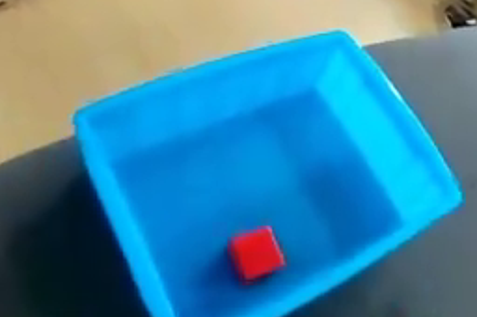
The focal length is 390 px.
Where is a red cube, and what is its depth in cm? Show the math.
Location: (256, 250)
Edge pixels: (231, 265), (279, 243)
Size in pixels = sqrt((279 - 231)^2 + (265 - 243)^2) = 53 px
Physical size ≈ 3.4 cm
Distance from the camera = focal length * physical size / size in pixels = 390 * 3.4 / 53 = 25.0 cm
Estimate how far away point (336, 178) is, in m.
0.319
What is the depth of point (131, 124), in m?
0.261
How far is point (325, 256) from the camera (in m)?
0.291
